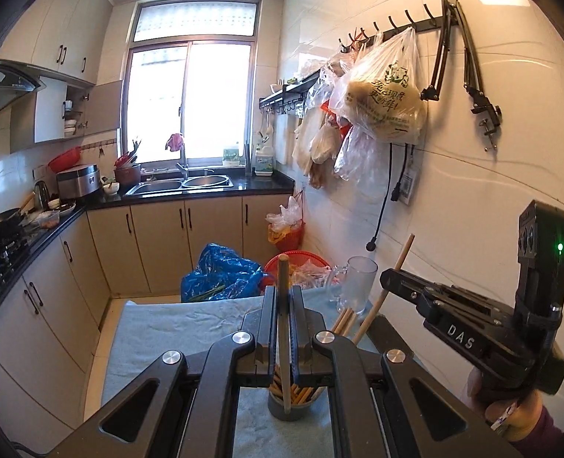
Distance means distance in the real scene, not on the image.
distance point (175, 341) to point (157, 279): 1.2 m
range to point (157, 279): 1.4 m
closer: point (150, 134) or point (414, 202): Point (414, 202)
farther from viewpoint point (183, 124) vs point (287, 59): Point (183, 124)
shallower of point (166, 84) and point (175, 341): Point (175, 341)
